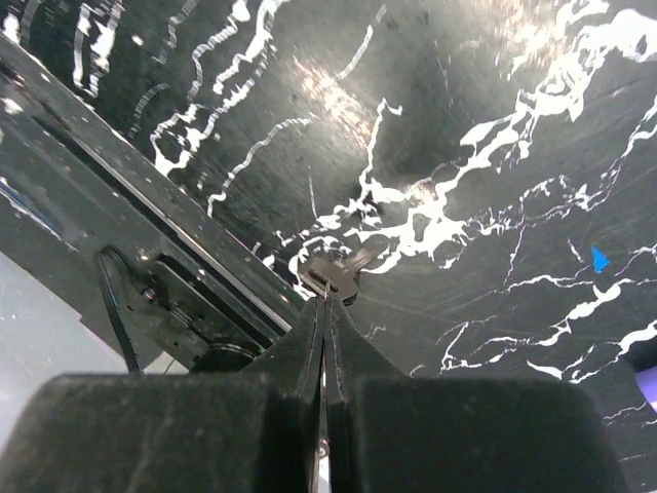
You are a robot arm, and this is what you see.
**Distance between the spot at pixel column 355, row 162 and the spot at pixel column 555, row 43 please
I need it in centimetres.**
Somewhere around 10.1 cm.

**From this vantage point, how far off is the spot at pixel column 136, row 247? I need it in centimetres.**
Its depth is about 27.5 cm.

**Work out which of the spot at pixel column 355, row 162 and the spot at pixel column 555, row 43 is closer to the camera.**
Looks like the spot at pixel column 555, row 43.

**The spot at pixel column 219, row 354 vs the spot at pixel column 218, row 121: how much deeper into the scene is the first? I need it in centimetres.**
The spot at pixel column 219, row 354 sits 6.1 cm further back.

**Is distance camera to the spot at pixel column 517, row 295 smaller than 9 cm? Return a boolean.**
false

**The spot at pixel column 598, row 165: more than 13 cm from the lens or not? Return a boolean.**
true

